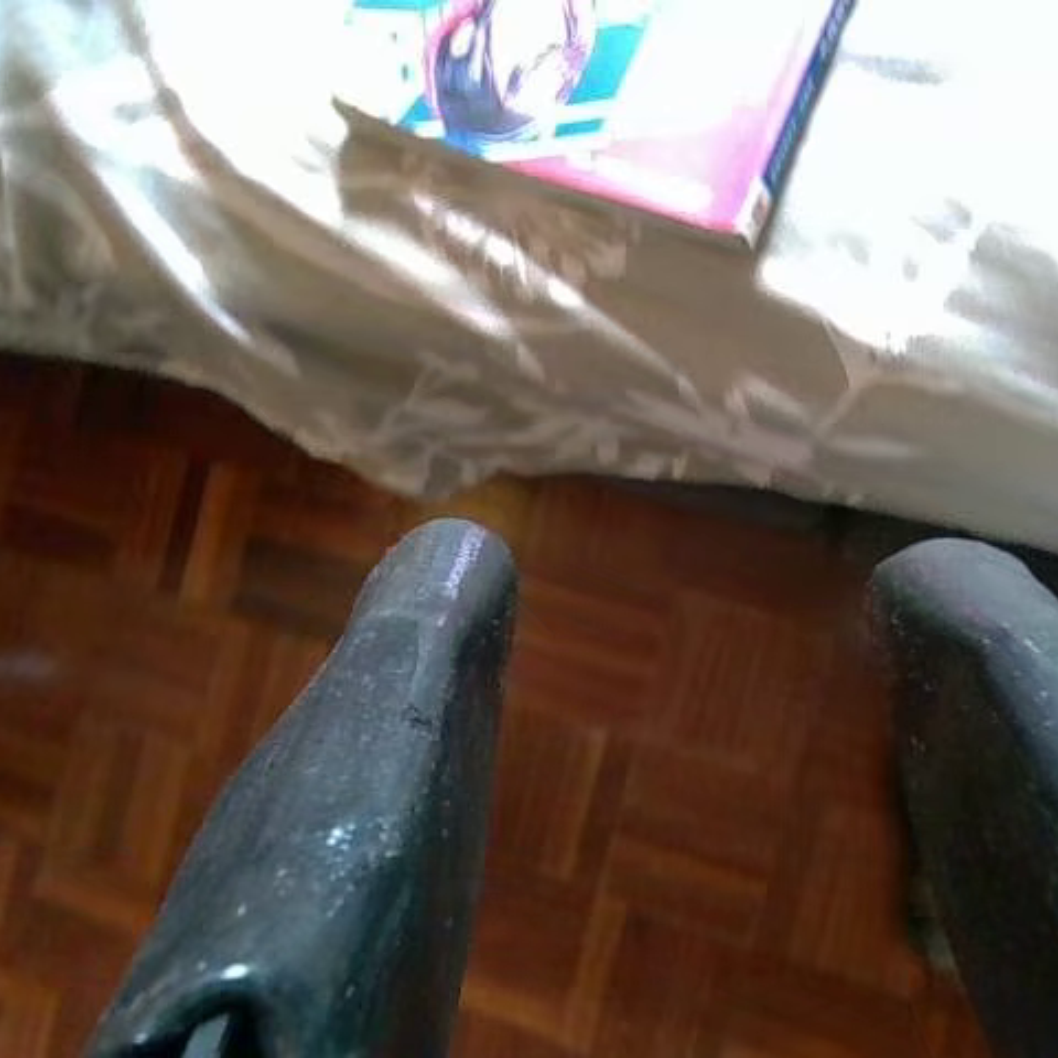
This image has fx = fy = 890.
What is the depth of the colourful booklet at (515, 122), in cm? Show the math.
Physical span ≈ 14.3 cm
Edges: (355, 122), (803, 122)
Apparent span = 803 - 355 = 448 px
Depth = focal length × physical span / apparent span = 890 × 14.3 / 448 = 28.4 cm
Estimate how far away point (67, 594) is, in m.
0.856
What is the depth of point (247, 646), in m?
0.819
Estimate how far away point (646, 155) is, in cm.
26.2
